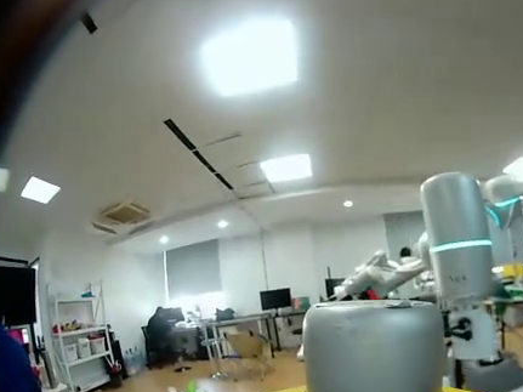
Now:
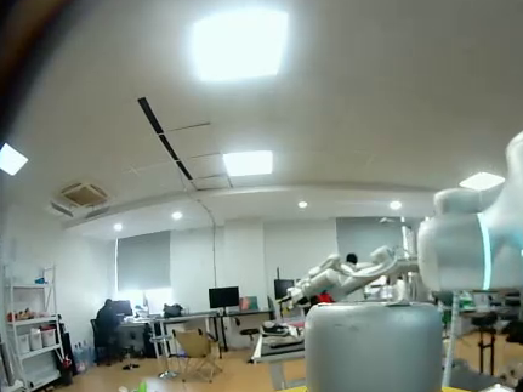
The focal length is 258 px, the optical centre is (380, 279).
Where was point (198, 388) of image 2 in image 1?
[249, 387]
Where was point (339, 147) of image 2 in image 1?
[375, 144]
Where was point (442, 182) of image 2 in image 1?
[488, 170]
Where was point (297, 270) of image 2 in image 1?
[348, 268]
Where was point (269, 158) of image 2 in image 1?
[307, 162]
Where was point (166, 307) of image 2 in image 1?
[218, 311]
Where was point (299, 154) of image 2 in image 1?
[336, 155]
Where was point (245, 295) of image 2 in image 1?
[297, 296]
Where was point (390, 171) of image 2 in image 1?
[430, 163]
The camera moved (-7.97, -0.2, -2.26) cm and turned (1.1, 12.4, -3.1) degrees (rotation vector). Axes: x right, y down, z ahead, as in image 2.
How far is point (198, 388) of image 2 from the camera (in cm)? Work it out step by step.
In image 1: (249, 387)
Lens distortion: too large to triangulate
Estimated depth ≈ 228.6 cm
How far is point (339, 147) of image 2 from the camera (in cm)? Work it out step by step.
In image 1: (375, 144)
Lens distortion: too large to triangulate
Estimated depth ≈ 268.7 cm
